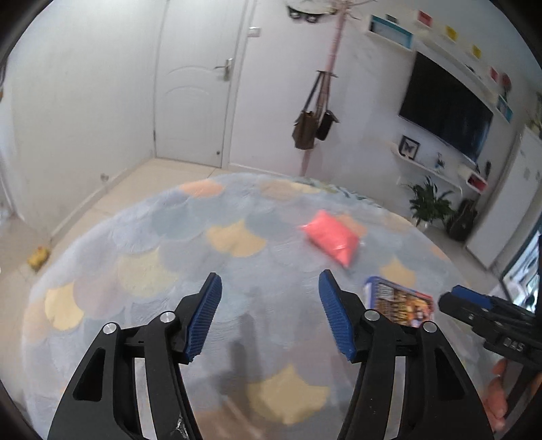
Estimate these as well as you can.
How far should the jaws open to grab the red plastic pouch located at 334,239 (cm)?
6.0 centimeters
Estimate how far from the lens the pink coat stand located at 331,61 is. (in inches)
39.3 inches
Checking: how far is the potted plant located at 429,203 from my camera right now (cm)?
140.0 centimeters
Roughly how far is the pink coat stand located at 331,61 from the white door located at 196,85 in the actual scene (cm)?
110.5 centimeters
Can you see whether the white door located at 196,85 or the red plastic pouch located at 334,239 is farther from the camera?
The white door
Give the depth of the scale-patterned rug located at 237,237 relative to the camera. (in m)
0.215 meters
